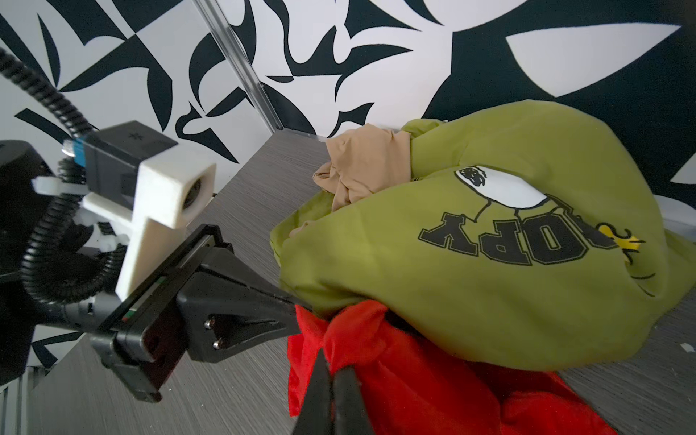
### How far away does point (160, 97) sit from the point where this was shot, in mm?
512 millimetres

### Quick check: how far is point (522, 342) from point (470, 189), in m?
0.125 metres

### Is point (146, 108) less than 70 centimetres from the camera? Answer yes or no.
yes

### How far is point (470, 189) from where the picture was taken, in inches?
9.2 inches

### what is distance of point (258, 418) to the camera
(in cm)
29.4 centimetres

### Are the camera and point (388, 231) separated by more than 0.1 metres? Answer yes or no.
yes

